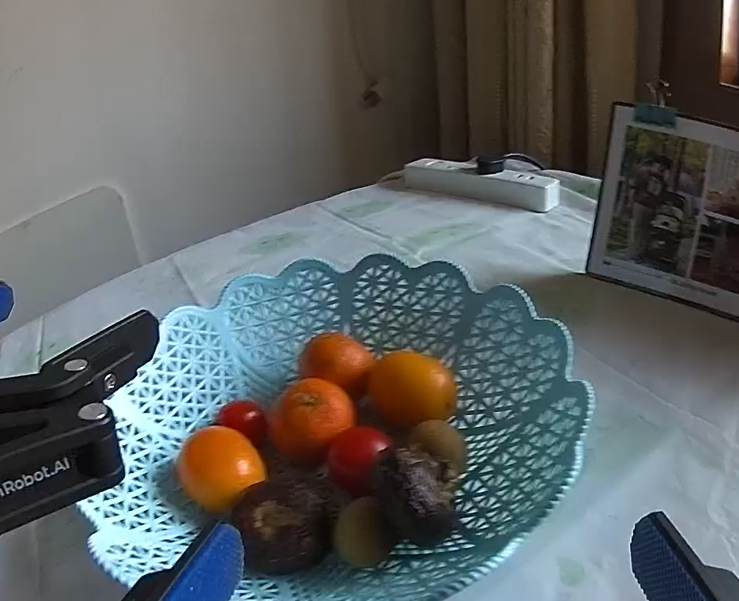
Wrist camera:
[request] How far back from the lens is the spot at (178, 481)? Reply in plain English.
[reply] It's roughly 20.1 centimeters from the lens.
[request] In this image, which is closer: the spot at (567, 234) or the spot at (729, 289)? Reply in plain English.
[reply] The spot at (729, 289) sits closer.
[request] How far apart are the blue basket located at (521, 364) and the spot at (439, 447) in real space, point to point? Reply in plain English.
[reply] Just about 5.7 centimeters.
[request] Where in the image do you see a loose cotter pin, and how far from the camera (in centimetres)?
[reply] This photo doesn't show any loose cotter pin.
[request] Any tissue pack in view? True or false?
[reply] False
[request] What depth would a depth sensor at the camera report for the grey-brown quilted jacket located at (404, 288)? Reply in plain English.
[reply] This photo doesn't show any grey-brown quilted jacket.
